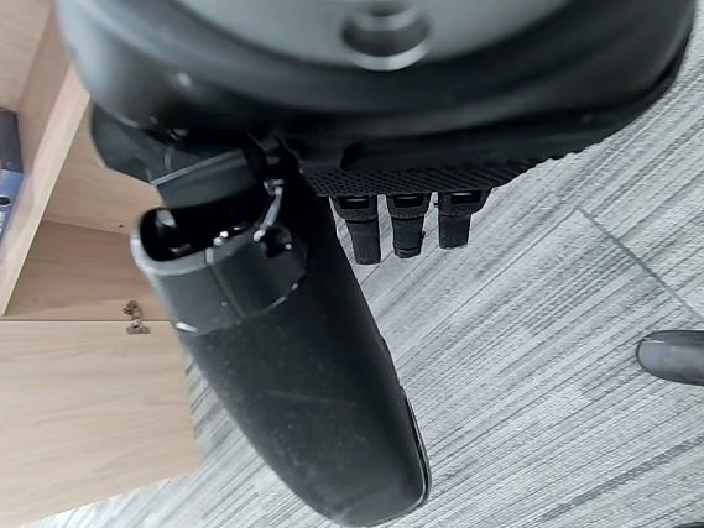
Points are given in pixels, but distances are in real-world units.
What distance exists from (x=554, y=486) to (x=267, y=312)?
628 millimetres

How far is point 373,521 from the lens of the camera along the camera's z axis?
0.099 meters

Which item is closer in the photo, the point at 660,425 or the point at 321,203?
the point at 321,203

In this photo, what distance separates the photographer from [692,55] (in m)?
0.472

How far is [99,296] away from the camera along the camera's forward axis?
1.053 m

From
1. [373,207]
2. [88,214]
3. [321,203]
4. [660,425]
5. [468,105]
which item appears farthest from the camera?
[88,214]

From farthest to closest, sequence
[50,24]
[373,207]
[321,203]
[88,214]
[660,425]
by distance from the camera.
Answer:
[88,214] → [50,24] → [660,425] → [373,207] → [321,203]

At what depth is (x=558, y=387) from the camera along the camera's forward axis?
1.732 feet

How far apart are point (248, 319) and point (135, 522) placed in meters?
1.889

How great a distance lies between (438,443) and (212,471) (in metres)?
0.815

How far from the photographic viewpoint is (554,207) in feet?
1.832

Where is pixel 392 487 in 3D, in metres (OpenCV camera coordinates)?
(0.011, 0.059, 0.096)

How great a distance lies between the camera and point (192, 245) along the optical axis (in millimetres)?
70

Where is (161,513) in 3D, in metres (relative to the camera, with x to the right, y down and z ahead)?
(-0.678, 0.890, 1.315)

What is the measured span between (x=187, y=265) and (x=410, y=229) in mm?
92

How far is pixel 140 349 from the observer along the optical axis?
1.063m

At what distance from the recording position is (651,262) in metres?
0.475

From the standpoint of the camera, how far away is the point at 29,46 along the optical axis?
2.601 feet

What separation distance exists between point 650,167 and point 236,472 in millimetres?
1156

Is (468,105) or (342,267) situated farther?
(342,267)

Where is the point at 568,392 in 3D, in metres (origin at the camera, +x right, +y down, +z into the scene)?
(0.313, 0.186, 0.521)

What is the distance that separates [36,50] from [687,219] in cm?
119.3
